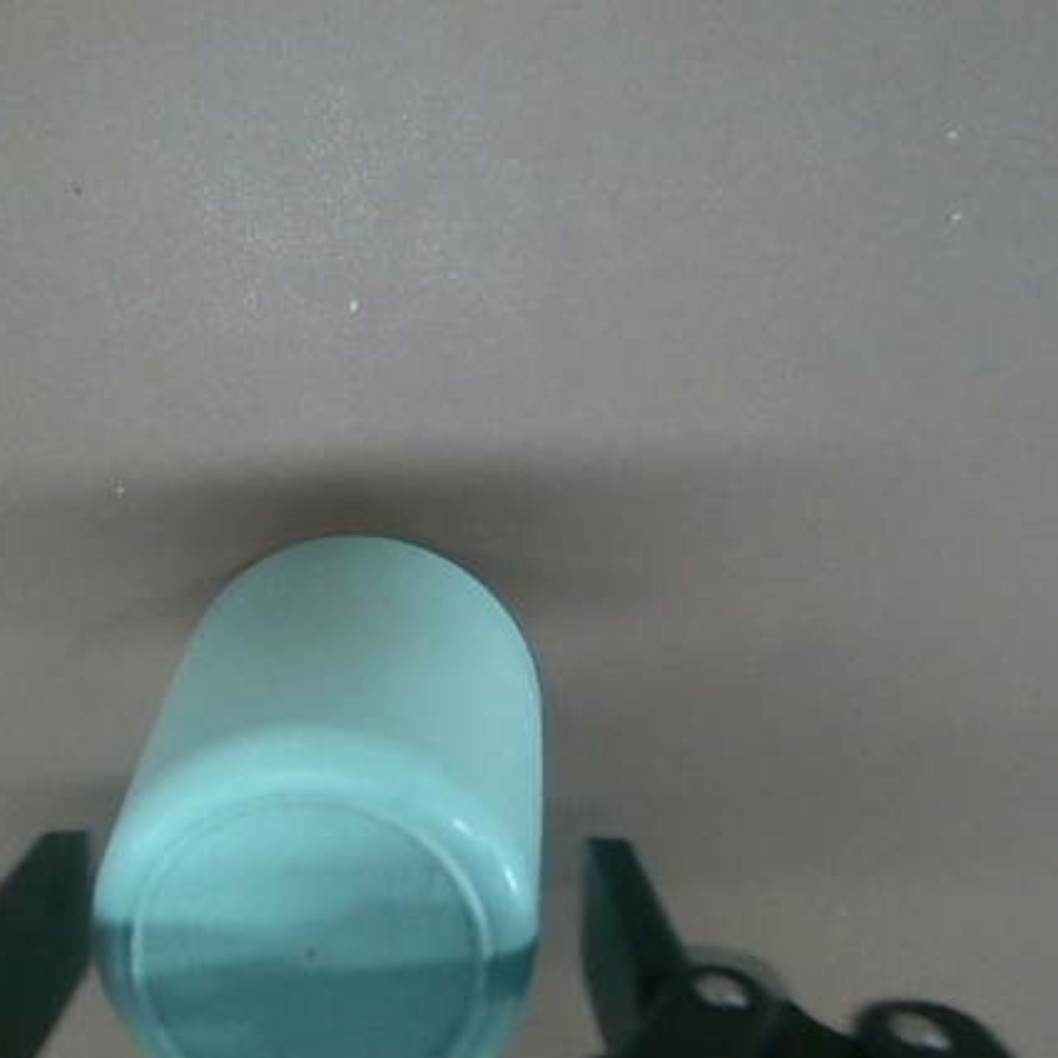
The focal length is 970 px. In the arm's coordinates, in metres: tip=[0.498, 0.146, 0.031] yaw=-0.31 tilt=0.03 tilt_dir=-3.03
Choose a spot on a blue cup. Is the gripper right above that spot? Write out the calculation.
Blue cup: pixel (317, 892)
Where the gripper would land: (346, 872)
Error right in the picture ≈ 0.001 m
Error up in the picture ≈ 0.021 m (as if seen from straight overhead; perspective puts the point's pixel below the landing spot)
Picture right, in the arm's axes = (cos(yaw), sin(yaw)) = (cos(-0.31), sin(-0.31)) = (0.952, -0.305)
Picture up, in the arm's axes = (-sin(yaw), cos(yaw)) = (0.305, 0.952)
Move = error right × picture right + error up × picture up = 0.001 × (0.952, -0.305) + 0.021 × (0.305, 0.952) = (0.007, 0.020) m
Goal = tip + move = (0.498, 0.146) + (0.007, 0.020) = (0.505, 0.166) m
Distance to move = √(0.007² + 0.020²) = 0.021 m
Lined up (within 0.02 m)? 0.021 ≥ 0.02, so no
